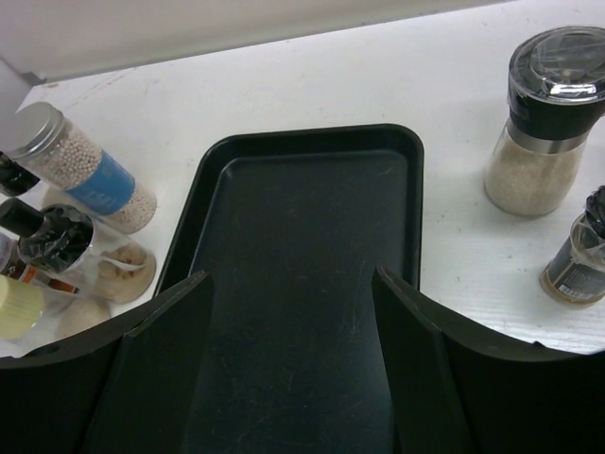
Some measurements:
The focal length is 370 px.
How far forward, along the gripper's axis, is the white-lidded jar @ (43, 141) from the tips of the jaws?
18.1 cm
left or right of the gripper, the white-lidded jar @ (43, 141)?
left
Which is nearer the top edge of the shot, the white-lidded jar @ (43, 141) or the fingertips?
the white-lidded jar @ (43, 141)
